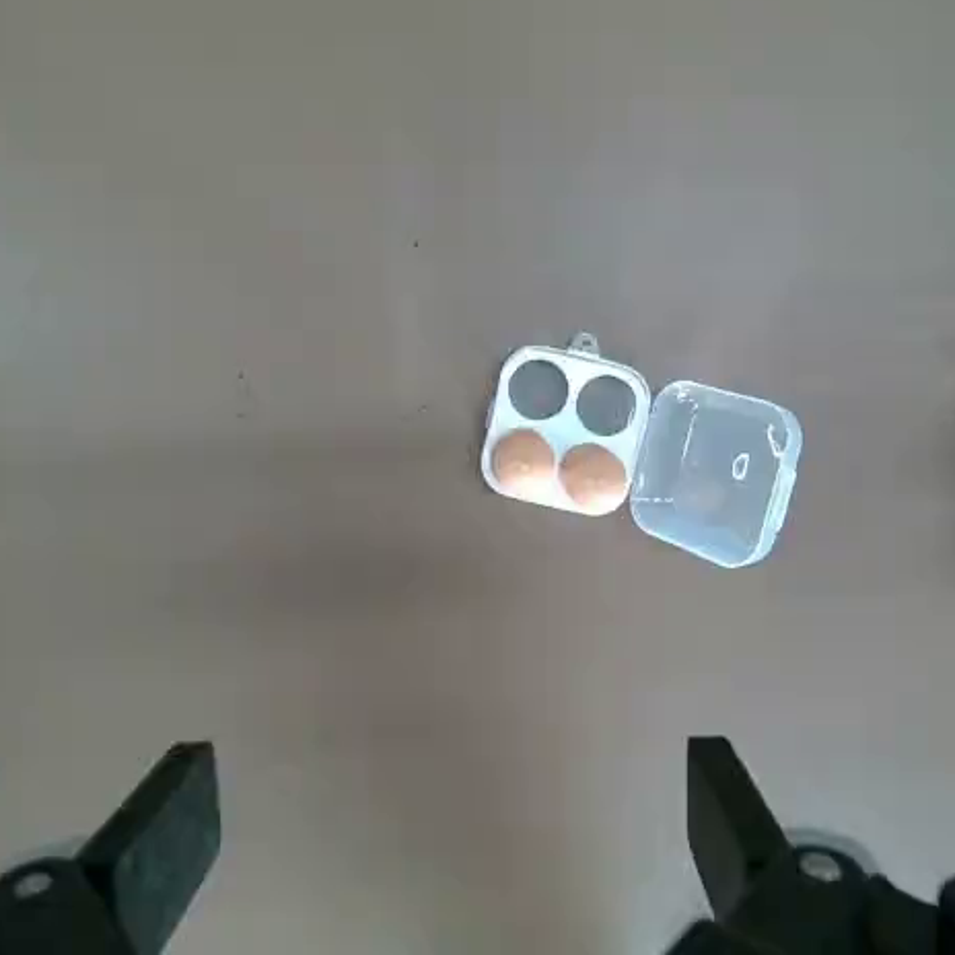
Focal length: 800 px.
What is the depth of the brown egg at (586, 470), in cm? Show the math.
Actual span ≈ 4.8 cm
Edge pixels: (568, 452), (618, 503)
Span in pixels = sqrt((618 - 568)^2 + (503 - 452)^2) = 71 px
Depth = focal length * actual span / span in pixels = 800 * 4.8 / 71 = 54.1 cm
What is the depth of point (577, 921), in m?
0.622
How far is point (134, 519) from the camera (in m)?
0.591
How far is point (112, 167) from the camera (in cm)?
55.6
